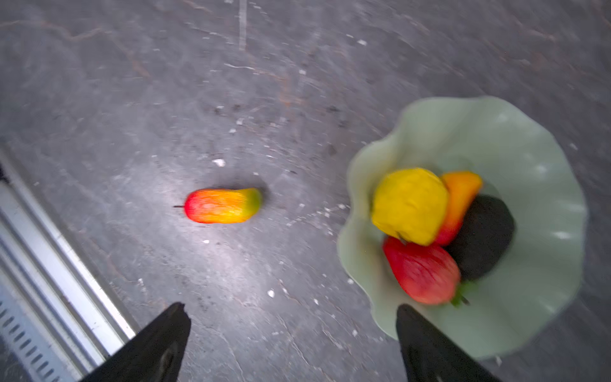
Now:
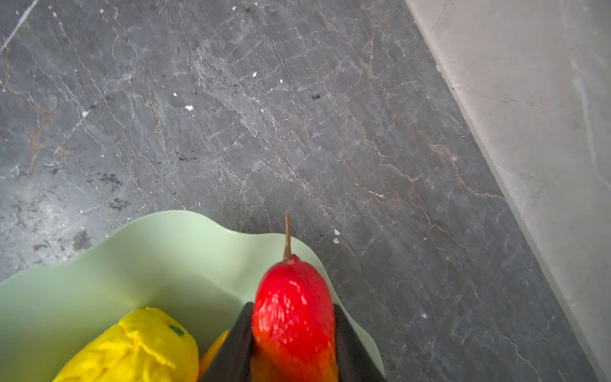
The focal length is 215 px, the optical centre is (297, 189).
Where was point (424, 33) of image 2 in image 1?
out of view
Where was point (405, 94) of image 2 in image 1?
out of view
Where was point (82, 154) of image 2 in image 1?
[312, 99]
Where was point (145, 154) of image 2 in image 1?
[346, 86]
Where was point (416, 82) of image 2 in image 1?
out of view
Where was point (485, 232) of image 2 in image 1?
out of view
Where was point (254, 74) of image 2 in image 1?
out of view
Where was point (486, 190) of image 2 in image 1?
out of view
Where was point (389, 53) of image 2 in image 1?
out of view
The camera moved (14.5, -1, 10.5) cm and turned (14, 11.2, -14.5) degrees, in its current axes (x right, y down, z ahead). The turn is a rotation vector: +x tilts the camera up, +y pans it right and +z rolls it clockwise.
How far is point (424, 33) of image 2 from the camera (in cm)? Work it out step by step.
In image 1: out of view, so can't triangulate
Depth by eye ≈ 26.3 cm
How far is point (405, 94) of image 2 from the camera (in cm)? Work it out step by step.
In image 1: out of view, so can't triangulate
Depth by eye ≈ 23.8 cm
